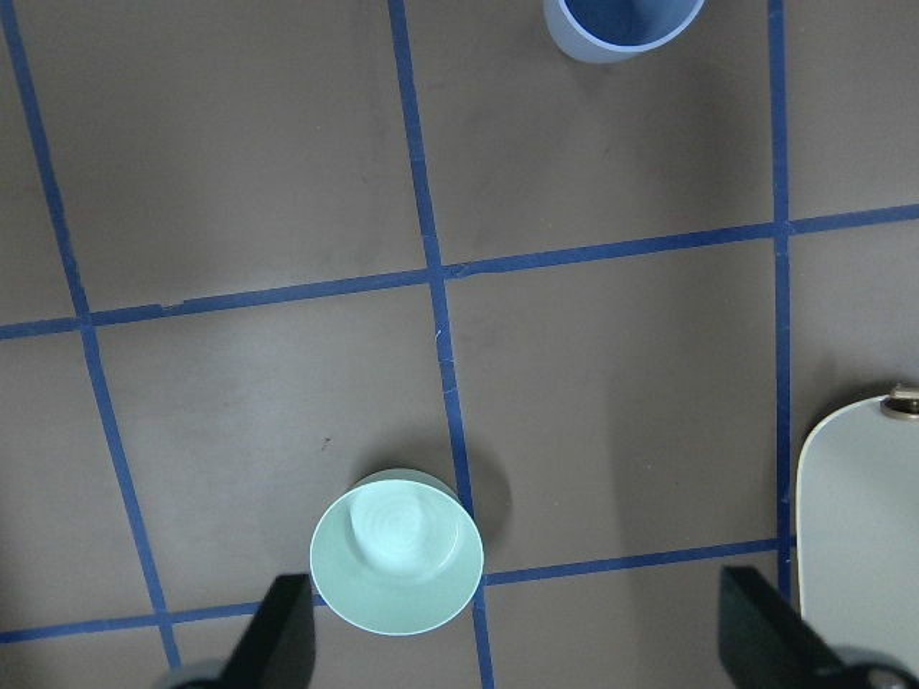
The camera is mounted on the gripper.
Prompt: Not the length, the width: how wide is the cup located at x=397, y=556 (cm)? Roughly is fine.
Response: 11

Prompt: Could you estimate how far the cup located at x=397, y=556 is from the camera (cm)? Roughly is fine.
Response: 50

